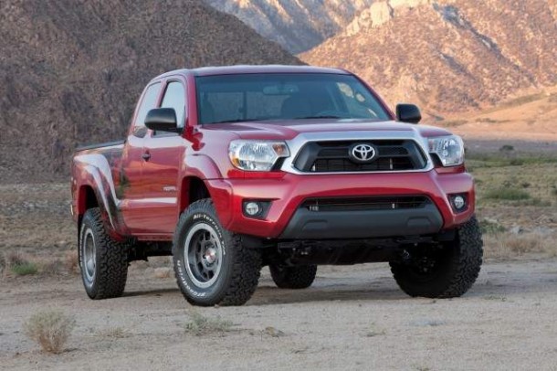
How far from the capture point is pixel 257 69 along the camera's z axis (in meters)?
12.2

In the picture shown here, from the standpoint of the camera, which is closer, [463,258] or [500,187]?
[463,258]

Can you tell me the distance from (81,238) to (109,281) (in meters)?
0.78

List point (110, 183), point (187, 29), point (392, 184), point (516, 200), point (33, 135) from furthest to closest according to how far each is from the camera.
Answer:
point (187, 29) > point (33, 135) > point (516, 200) > point (110, 183) > point (392, 184)

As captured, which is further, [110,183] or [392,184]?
[110,183]

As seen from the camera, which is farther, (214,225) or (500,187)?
(500,187)

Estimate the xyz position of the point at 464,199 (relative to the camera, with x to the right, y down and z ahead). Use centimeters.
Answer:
(145, 11, 1095)

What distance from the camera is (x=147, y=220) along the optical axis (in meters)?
12.3

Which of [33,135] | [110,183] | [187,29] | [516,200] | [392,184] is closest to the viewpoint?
[392,184]

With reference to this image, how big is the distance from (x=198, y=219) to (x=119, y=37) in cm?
4771

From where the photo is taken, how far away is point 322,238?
34.4ft

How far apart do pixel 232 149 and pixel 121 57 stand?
47.0 meters

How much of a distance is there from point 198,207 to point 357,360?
351cm

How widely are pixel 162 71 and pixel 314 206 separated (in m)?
48.7

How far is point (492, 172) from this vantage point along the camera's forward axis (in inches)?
2275

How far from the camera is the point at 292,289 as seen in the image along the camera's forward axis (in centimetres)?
1434

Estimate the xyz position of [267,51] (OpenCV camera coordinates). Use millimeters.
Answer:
(-463, -5902, 61781)

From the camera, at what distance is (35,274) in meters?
18.6

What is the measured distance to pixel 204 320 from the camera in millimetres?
9070

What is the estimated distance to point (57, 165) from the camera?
5081cm

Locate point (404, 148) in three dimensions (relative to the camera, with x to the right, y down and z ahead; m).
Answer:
(0.97, -0.28, 10.74)

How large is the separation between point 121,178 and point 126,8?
4837cm

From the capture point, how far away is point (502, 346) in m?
8.02
